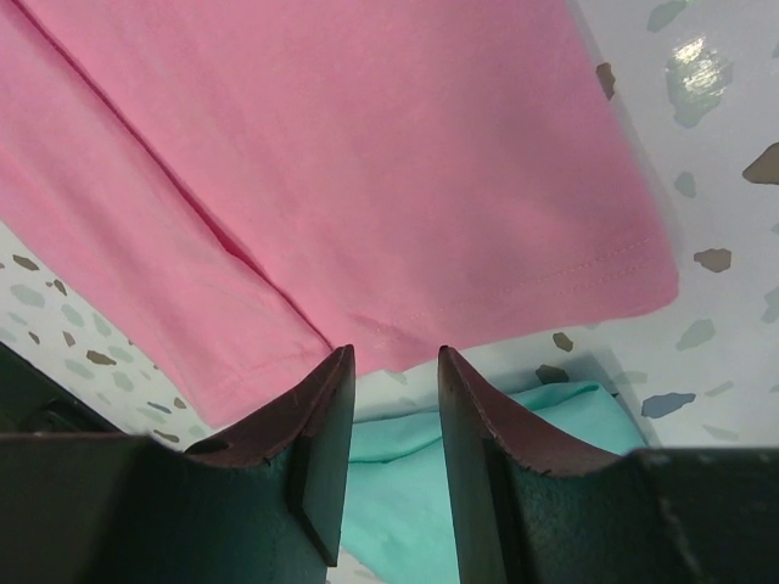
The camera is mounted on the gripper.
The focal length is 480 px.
L/R offset to the pink shirt near <365, 158> from the tips (centimeters)? Tell me briefly. Roughly 1.0 cm left.
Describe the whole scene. A large piece of pink fabric with a long fold and a stitched hem covers much of a glossy white surface patterned with grey, green and brown flecks. A turquoise piece of fabric lies at the bottom, partly behind the dark gripper fingers. A dark area is visible past the surface's edge at the lower left.
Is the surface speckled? Yes, it has scattered coloured flecks.
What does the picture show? A gripper's two dark fingers are held over a speckled white surface with pink and turquoise fabric on it.
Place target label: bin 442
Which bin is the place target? Bin 442
How far does the hand need to go straight ahead to be even with the pink shirt near <365, 158> (centimeters)? Tell me briefly. About 5.4 cm.
